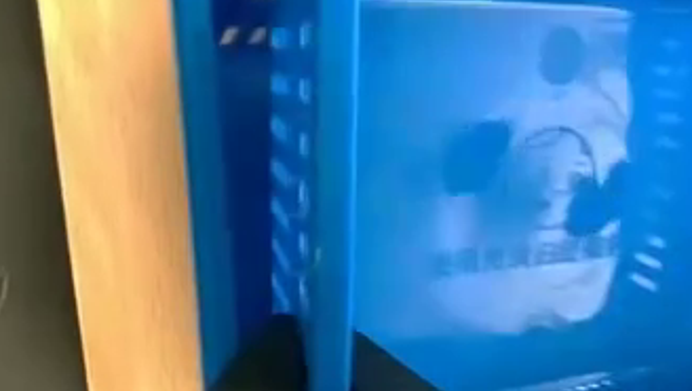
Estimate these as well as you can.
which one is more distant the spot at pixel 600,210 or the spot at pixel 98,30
the spot at pixel 600,210
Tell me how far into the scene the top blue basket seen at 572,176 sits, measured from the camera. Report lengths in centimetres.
~20.9 cm
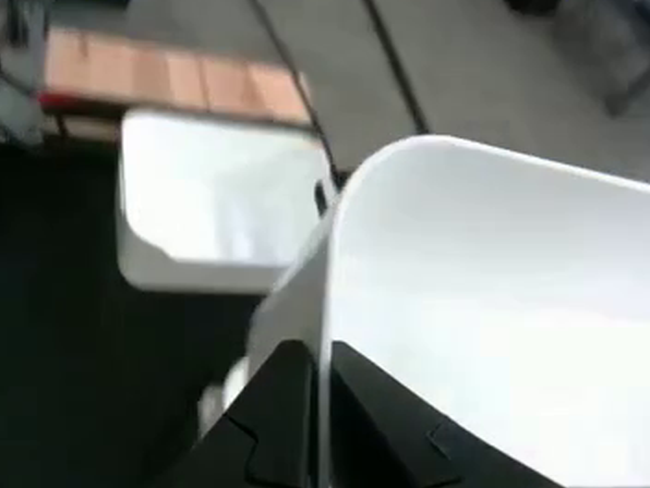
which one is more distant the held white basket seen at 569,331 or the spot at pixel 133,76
the spot at pixel 133,76
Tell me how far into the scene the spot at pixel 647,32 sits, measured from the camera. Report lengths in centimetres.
~297.1 cm
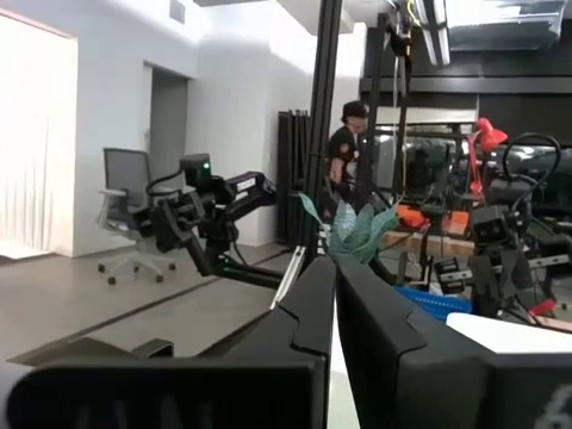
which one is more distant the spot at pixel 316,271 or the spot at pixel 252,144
the spot at pixel 252,144
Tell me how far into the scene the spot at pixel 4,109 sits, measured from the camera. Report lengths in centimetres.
~304.8 cm
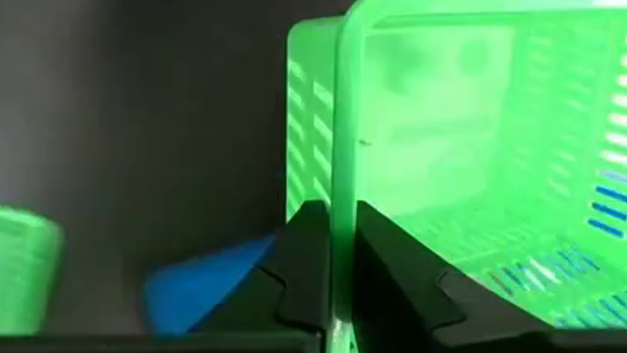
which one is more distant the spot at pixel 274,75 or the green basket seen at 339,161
the spot at pixel 274,75
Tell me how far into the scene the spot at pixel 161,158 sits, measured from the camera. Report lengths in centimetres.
~38.2 cm
